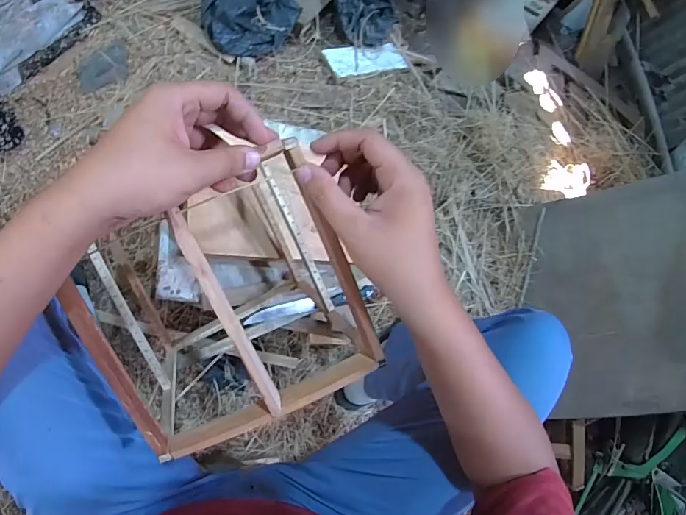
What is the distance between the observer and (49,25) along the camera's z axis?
30.09 inches

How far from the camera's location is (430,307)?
13.35 inches

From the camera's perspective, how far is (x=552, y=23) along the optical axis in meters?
1.397

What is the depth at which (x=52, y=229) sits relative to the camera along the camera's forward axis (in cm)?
22.6

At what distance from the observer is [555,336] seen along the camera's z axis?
1.647ft

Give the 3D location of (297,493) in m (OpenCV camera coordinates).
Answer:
(-0.037, 0.269, 0.469)

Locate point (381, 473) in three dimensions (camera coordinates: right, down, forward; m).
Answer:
(0.057, 0.242, 0.477)

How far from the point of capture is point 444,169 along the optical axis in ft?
3.614

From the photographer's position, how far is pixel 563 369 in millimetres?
488

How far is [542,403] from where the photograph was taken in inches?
19.07

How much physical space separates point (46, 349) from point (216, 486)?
0.253 meters

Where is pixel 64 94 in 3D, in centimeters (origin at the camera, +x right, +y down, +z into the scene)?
(-58.2, -36.4, 79.6)

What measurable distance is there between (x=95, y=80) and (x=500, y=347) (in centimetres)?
91.4

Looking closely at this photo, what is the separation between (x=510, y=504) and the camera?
13.30 inches
